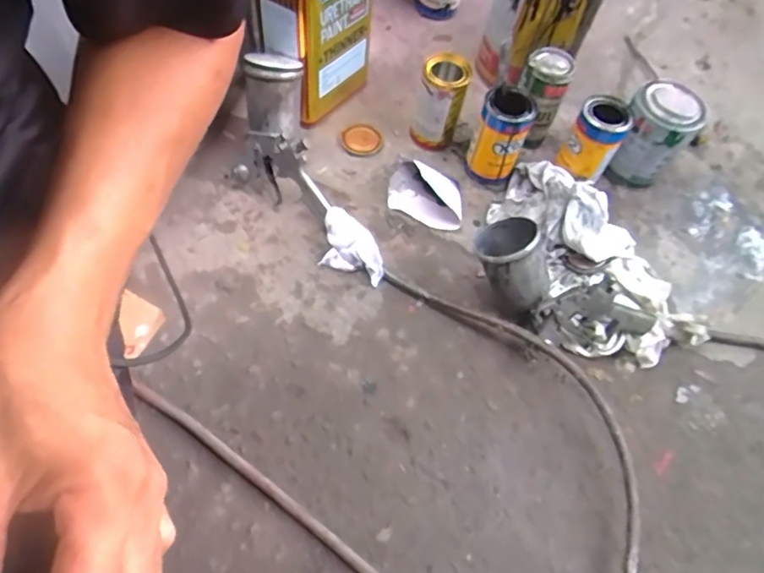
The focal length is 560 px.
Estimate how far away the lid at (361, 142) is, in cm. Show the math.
Endpoints: (340, 140), (383, 140)
Actual span ~ 6.9 cm
Span in the image = 383 - 340 = 43 px
Depth = focal length * actual span / span in the image = 560 * 6.9 / 43 = 89.9 cm
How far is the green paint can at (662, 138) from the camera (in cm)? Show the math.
Endpoints: (689, 88), (610, 173)
Actual span ~ 17.6 cm
Span in the image = sqrt((689 - 610)**2 + (173 - 88)**2) = 116 px
Depth = focal length * actual span / span in the image = 560 * 17.6 / 116 = 85.0 cm
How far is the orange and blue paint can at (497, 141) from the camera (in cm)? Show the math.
Endpoints: (516, 88), (484, 183)
Actual span ~ 14.9 cm
Span in the image = sqrt((516 - 484)**2 + (183 - 88)**2) = 100 px
Depth = focal length * actual span / span in the image = 560 * 14.9 / 100 = 83.4 cm
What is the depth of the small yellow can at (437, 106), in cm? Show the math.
Endpoints: (453, 52), (422, 147)
Actual span ~ 15.2 cm
Span in the image = sqrt((453 - 422)**2 + (147 - 52)**2) = 100 px
Depth = focal length * actual span / span in the image = 560 * 15.2 / 100 = 85.1 cm
